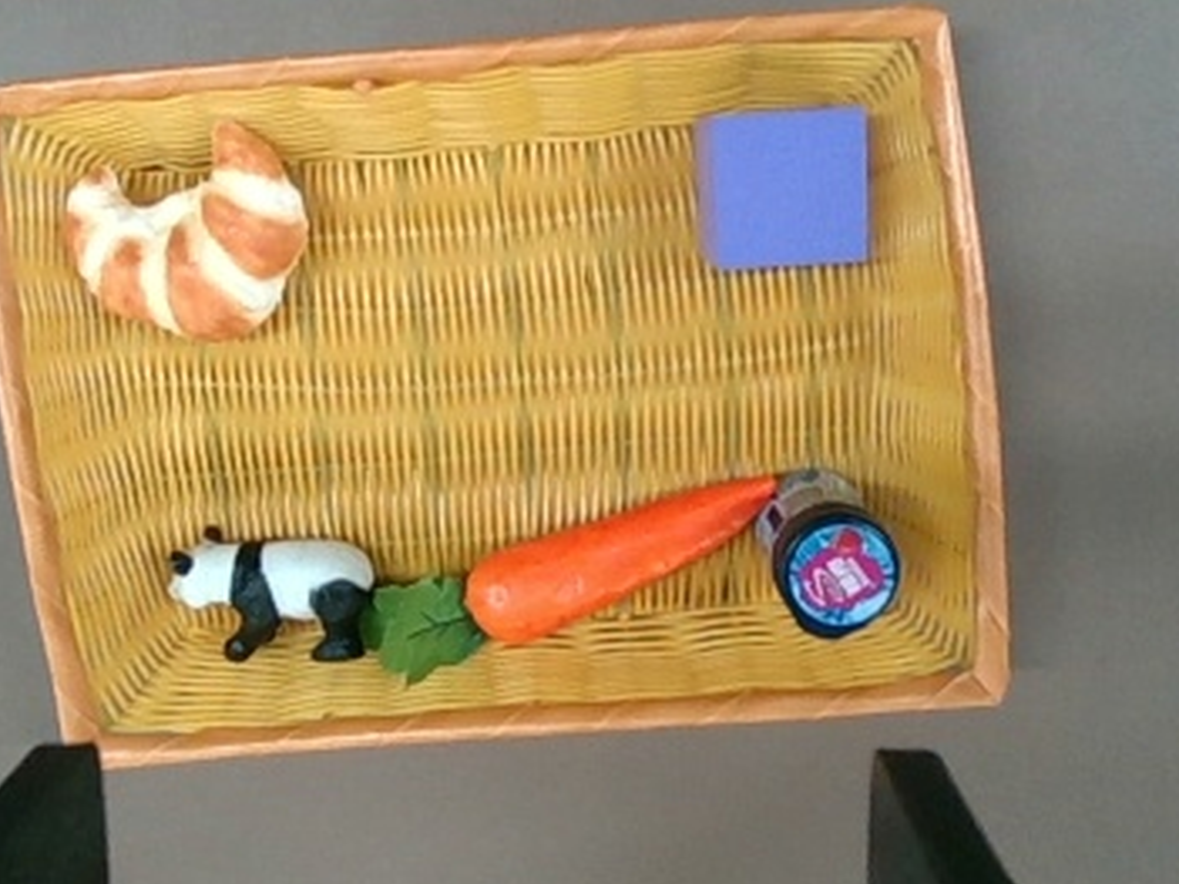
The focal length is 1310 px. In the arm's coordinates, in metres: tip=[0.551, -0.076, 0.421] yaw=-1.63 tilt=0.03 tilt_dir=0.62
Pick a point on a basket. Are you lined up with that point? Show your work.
Basket: pixel (508, 354)
Where the gripper would land: (564, 412)
Offset right in the image ~ -0.025 m
Offset up in the image ~ 0.027 m
Image right, in the arm's axes = (cos(yaw), sin(yaw)) = (cos(-1.63), sin(-1.63)) = (-0.059, -0.998)
Image up, in the arm's axes = (-sin(yaw), cos(yaw)) = (0.998, -0.059)
Move = offset right * image right + offset up * image up = -0.025 * (-0.059, -0.998) + 0.027 * (0.998, -0.059) = (0.028, 0.023) m
Target = tip + move = (0.551, -0.076) + (0.028, 0.023) = (0.579, -0.053) m
Length of the move = sqrt(0.028**2 + 0.023**2) = 0.036 m
Lined up (within 0.02 m)? 0.036 >= 0.02, so no
